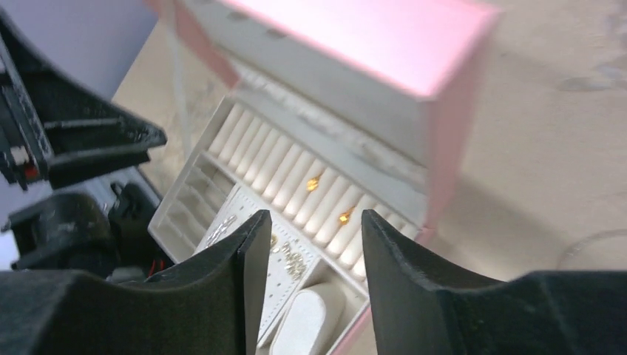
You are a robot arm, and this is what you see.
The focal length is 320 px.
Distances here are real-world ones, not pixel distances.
Measured point to point, the point at (321, 294) and the point at (404, 231) are 82 mm apart.
Taking depth into account, the point at (477, 151) and the point at (292, 234) are 183 mm apart.
The distance from the camera to the point at (495, 85) comes out to 292 mm.
The point at (347, 310) lies at a distance from the point at (551, 228) of about 181 mm.
Measured from the camera, the point at (551, 228) is 260 mm away.
The point at (404, 231) appears at a camera distance of 242 mm.
Looking at the point at (321, 294) and the point at (477, 151), what sits nearer the lens is the point at (321, 294).
